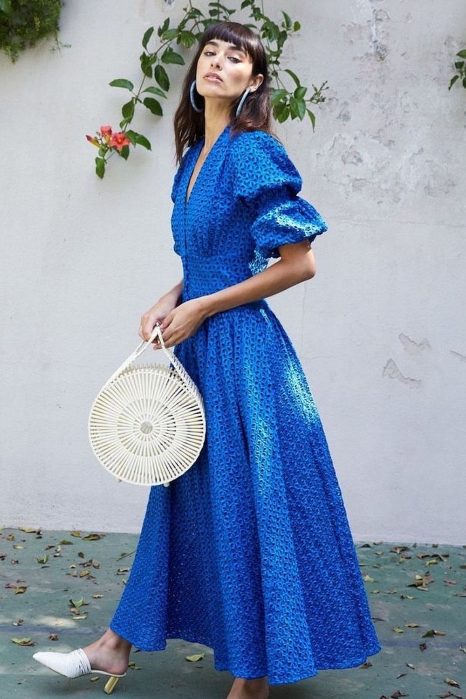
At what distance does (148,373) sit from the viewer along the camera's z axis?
236cm

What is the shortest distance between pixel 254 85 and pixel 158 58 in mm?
1554

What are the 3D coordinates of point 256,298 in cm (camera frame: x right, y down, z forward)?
(6, -12, 243)

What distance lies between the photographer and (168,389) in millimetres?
2354

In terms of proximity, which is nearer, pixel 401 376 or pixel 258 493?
pixel 258 493

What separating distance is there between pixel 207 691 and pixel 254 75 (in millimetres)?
1584

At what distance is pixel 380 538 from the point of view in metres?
4.12

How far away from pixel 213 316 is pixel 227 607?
689mm

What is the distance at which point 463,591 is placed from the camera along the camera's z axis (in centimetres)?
362

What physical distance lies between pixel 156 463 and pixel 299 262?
58cm

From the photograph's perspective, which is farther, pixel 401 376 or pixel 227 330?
pixel 401 376

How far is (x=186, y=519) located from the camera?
254cm

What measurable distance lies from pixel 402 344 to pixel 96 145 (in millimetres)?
1414

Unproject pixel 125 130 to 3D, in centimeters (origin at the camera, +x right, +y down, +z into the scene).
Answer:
(-42, -85, 396)

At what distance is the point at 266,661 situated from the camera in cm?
235

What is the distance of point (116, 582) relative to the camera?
3570mm

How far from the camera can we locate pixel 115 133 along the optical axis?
3895mm

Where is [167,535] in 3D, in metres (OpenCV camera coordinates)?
(-0.16, 0.46, 2.54)

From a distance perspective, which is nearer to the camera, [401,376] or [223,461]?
[223,461]

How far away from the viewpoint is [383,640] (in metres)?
3.11

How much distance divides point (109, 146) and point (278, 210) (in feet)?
5.55
